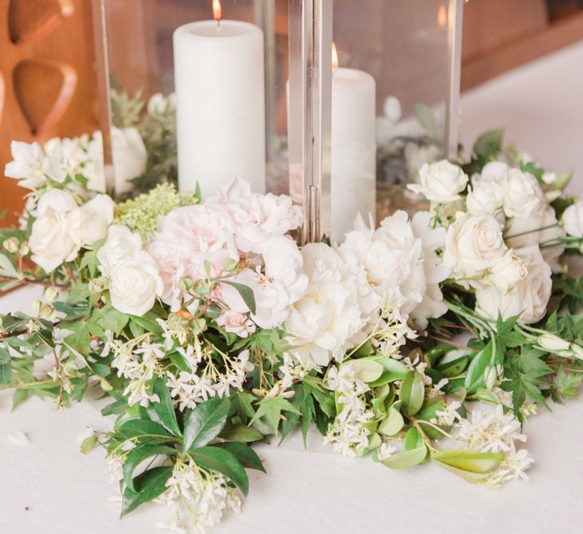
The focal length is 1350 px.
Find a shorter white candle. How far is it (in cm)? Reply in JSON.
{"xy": [353, 150], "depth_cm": 112.8}
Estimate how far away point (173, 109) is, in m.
1.192
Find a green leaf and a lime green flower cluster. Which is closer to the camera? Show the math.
Green leaf: pixel (469, 459), depth ≈ 100.7 cm
Lime green flower cluster: pixel (151, 208), depth ≈ 112.0 cm
Compare the depths: 100.7 < 112.0
Closer: green leaf
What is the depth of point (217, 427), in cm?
100.3
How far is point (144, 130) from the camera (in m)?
1.201
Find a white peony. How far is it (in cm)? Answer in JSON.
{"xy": [325, 307], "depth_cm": 101.3}
